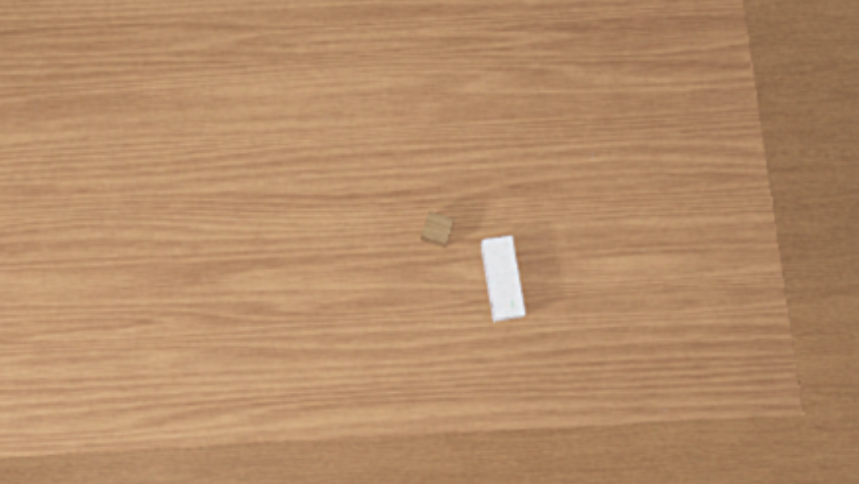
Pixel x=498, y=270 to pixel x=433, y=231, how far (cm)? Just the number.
10.3
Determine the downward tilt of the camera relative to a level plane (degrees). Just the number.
79
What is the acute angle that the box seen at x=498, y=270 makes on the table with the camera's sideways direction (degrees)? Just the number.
82
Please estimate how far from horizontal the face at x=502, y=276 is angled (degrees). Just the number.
1
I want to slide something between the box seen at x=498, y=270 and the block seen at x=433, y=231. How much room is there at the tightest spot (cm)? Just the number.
4.6
